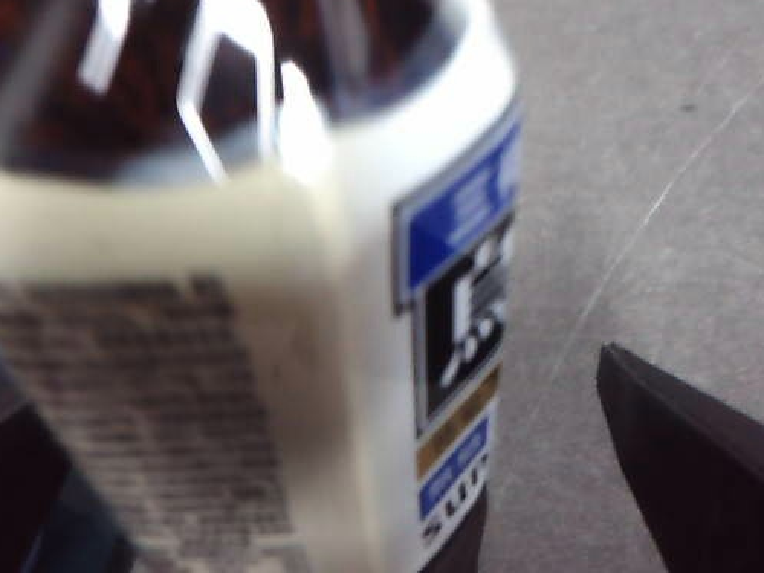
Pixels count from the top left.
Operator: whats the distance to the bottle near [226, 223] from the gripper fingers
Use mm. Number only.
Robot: 67
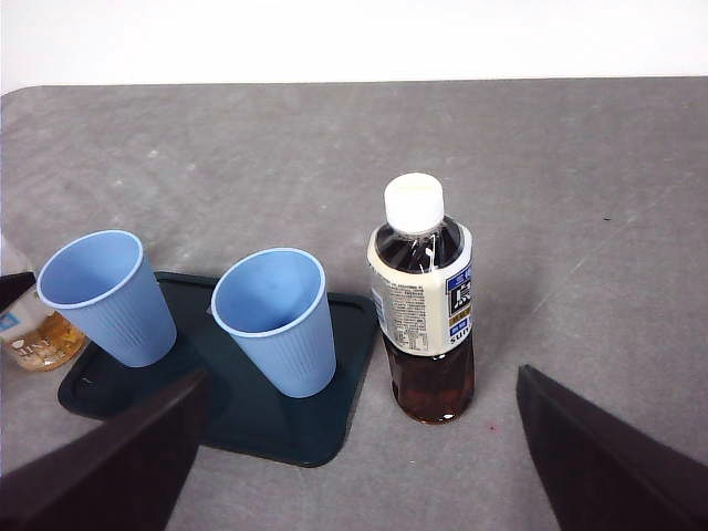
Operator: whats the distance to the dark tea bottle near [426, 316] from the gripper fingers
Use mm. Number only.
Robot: 167
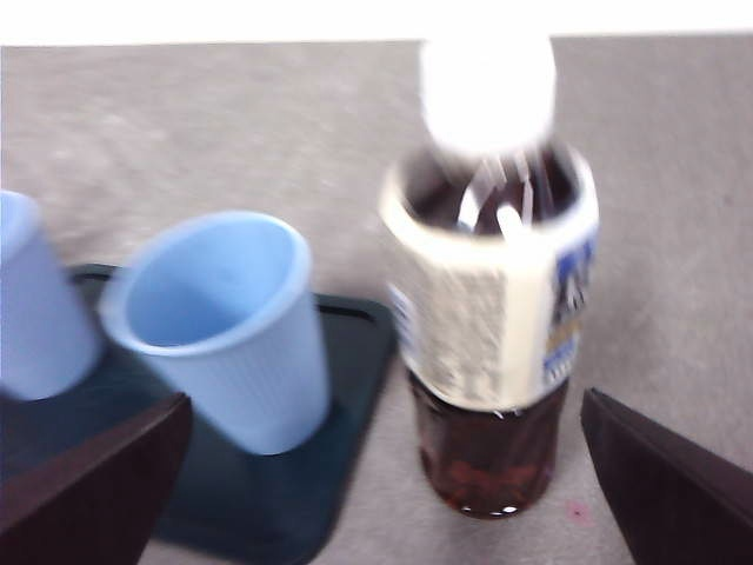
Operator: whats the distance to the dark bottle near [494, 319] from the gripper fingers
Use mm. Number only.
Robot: 49
